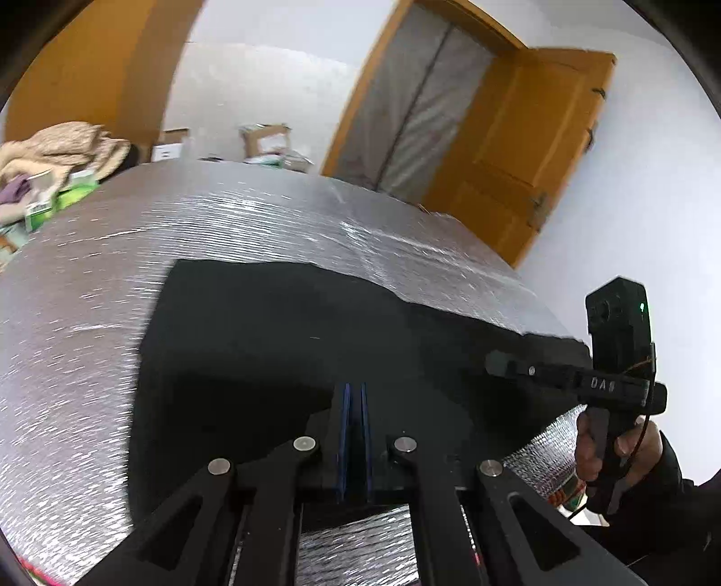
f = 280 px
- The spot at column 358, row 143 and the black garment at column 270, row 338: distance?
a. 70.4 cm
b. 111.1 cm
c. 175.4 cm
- c
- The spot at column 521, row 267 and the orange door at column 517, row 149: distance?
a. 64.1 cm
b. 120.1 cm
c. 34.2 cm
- a
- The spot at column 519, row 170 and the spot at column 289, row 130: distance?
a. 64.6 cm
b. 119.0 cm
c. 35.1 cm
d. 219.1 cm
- b
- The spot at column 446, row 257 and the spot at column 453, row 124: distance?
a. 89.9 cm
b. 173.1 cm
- b
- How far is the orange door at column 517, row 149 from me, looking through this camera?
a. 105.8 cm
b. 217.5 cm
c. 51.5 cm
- a
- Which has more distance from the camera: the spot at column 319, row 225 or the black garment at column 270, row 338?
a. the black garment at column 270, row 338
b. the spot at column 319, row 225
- b
